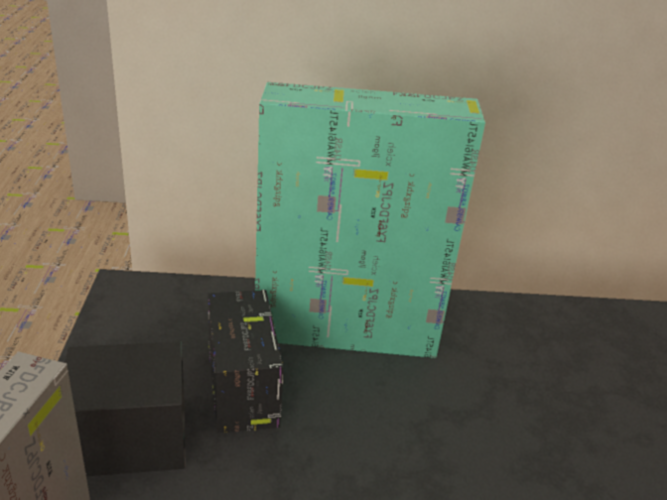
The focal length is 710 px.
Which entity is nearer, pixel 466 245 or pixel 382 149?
pixel 382 149

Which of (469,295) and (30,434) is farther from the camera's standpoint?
(469,295)

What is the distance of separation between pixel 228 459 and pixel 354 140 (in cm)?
31.2

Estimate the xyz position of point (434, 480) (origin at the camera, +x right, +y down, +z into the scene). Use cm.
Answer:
(9.1, 20.8, 64.6)

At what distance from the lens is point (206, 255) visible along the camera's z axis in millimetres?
1087

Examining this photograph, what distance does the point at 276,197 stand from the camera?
682 millimetres

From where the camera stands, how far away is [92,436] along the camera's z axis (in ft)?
1.933

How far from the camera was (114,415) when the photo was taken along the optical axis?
580 mm

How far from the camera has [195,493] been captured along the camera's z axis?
0.611 metres

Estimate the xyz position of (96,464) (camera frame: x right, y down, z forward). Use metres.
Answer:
(-0.205, 0.186, 0.609)

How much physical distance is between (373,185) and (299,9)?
332mm

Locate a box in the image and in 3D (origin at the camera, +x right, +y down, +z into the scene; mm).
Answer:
(361, 213), at (27, -35, 688)

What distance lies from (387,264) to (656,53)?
19.32 inches

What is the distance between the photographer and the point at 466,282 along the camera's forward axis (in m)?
1.121

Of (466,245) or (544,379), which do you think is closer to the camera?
(544,379)

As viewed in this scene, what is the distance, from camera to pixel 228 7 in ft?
2.897

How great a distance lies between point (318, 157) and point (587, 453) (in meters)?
0.380

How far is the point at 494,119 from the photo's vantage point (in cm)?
97.2
